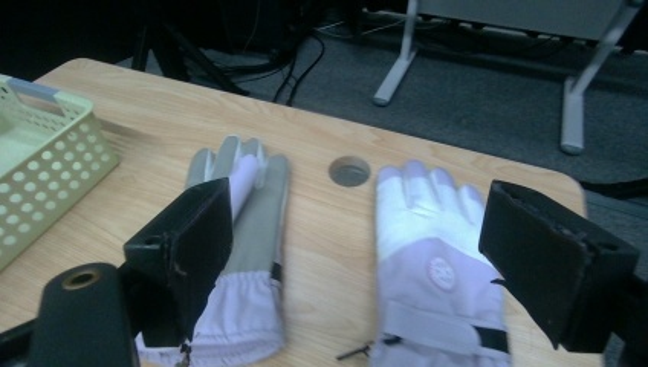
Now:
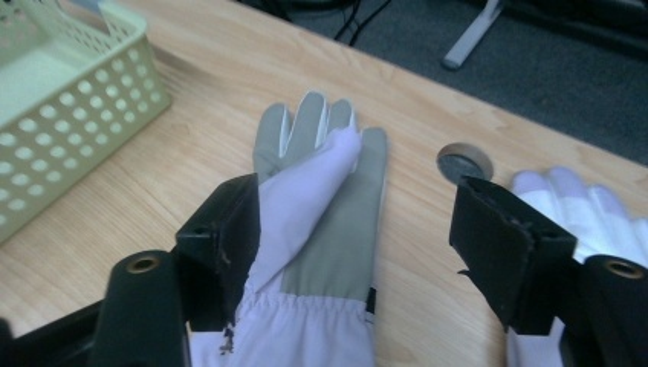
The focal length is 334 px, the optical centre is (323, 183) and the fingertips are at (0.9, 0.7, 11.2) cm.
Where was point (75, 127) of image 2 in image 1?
[40, 187]
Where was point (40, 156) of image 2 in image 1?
[13, 212]
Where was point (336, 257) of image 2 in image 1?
[247, 246]
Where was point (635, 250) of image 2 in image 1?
[454, 205]
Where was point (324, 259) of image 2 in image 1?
[239, 249]
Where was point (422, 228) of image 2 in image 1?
[318, 220]
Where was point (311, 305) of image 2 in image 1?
[229, 279]
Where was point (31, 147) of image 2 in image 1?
[6, 205]
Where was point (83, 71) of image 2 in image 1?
[44, 144]
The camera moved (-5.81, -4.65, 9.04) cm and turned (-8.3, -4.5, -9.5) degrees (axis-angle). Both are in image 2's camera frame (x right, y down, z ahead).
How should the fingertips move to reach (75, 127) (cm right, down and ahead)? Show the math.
Match in image 1: (40, 187)
Lens distortion: small
Corrected for the turn = (40, 187) rotated by (8.3, 4.5, 9.5) degrees = (85, 97)
Parallax in y = 97 - 127 = -30 px
Pixels from centre = 97 - 183 = -86 px
Depth = (focal length · move down - pixels from centre · move ahead) / parallax = (334 · (-4.65) - (-86) · 9.04) / (-30) = (-1553.1 - (-777.44)) / (-30) = -775.66 / (-30) = 25.9 cm
Right of the camera ≈ -19.5 cm
Down from the camera ≈ -4.3 cm
Offset = (right, down, depth) - fingertips = (-19.5, -4.3, 25.9) - (0.9, 0.7, 11.2) = (-20.4, -5.0, 14.7) cm
Between the fingers? no
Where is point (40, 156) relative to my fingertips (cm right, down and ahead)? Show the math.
Match in image 1: (13, 212)
Lens distortion: small
Corrected for the turn = (13, 212) rotated by (8.3, 4.5, 9.5) degrees = (60, 117)
Parallax in y = 117 - 156 = -39 px
Pixels from centre = 117 - 183 = -66 px
Depth = (focal length · move down - pixels from centre · move ahead) / parallax = (334 · (-4.65) - (-66) · 9.04) / (-39) = (-1553.1 - (-596.64)) / (-39) = -956.46 / (-39) = 24.5 cm
Right of the camera ≈ -21.0 cm
Down from the camera ≈ -2.0 cm
Offset = (right, down, depth) - fingertips = (-21.0, -2.0, 24.5) - (0.9, 0.7, 11.2) = (-21.9, -2.7, 13.3) cm
Between the fingers? no
